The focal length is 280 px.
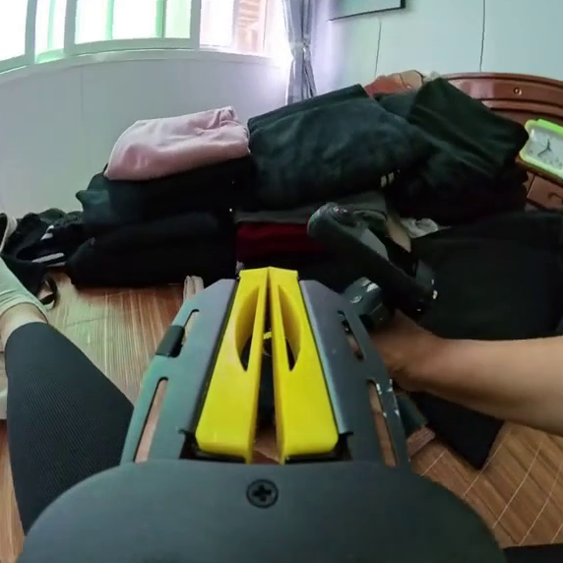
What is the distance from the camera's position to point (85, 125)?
115.5 cm

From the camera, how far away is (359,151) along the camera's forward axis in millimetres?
523

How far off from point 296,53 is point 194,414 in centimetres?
180.1

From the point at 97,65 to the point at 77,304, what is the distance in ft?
4.663

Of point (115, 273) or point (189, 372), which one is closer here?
point (189, 372)

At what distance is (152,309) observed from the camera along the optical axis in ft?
1.745

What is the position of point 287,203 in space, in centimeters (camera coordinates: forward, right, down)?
(56.7, 1.4, -16.3)

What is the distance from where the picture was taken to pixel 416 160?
50.3cm

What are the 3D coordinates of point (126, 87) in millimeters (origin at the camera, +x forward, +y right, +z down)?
(1158, -842, -1079)

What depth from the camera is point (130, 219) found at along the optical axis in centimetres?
53.3

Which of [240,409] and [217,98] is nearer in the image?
[240,409]

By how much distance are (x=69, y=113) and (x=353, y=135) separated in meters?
1.542

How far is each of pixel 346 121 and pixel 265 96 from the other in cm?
127.9

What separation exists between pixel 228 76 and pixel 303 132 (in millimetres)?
1237

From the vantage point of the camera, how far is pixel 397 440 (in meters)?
0.063

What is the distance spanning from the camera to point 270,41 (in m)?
1.373

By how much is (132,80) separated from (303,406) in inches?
69.85

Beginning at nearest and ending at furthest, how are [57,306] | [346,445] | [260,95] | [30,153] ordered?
[346,445] < [57,306] < [30,153] < [260,95]

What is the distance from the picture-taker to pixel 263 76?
1.457m

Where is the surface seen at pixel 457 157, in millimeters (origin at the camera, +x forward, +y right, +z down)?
(462, 355, -243)

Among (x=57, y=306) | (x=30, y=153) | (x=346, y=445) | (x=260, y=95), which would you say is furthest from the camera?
(x=260, y=95)

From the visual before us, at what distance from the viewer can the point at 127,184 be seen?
1.618ft

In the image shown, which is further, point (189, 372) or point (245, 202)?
point (245, 202)
